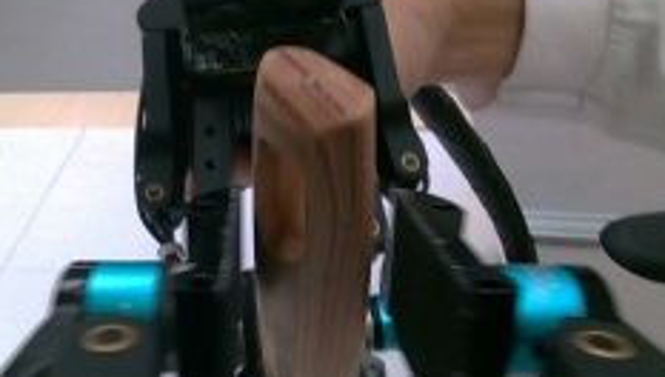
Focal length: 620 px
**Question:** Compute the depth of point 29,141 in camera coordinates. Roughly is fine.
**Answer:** 58 cm or so.

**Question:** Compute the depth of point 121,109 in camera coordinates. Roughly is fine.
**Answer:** The depth is 64 cm.

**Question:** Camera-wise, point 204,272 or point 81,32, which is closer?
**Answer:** Point 204,272 is nearer.

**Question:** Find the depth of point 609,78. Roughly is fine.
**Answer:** The camera is 30 cm from point 609,78.

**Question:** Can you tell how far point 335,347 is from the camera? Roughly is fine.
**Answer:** Estimated at 12 cm.

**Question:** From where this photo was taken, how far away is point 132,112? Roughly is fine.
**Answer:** Its depth is about 64 cm.

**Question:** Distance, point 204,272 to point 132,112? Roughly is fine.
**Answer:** 60 cm

